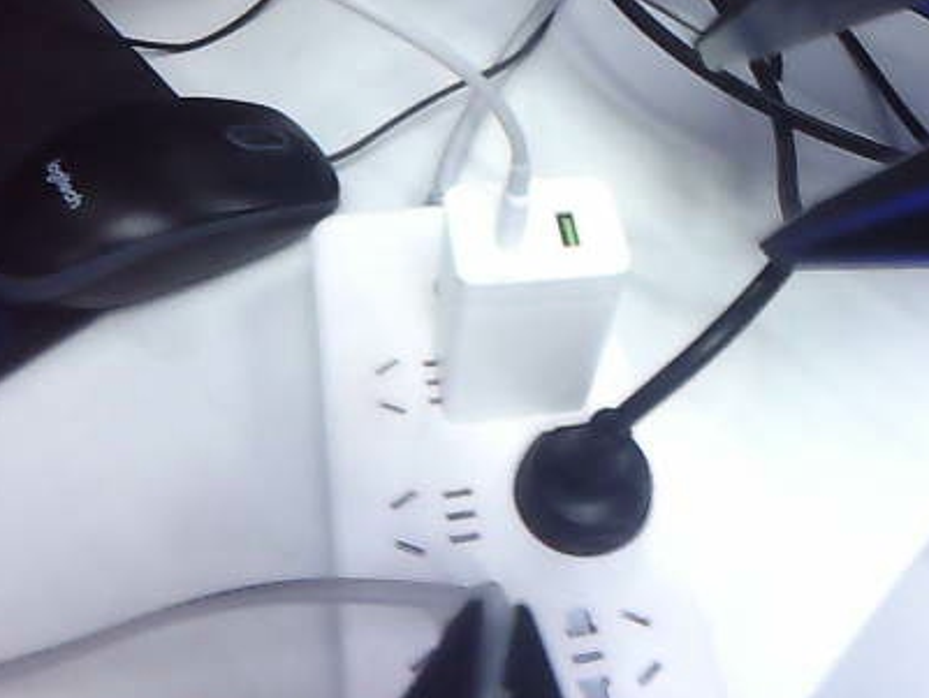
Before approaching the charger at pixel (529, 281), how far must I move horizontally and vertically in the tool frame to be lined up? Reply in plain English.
It's 0.9 cm left and 6.3 cm down.
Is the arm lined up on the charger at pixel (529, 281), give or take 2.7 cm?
no
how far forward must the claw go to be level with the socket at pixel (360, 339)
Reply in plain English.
Approx. 19.2 cm.
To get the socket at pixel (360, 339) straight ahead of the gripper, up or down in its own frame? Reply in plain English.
It's down.
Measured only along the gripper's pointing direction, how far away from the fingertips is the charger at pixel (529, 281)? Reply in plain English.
15.2 cm.
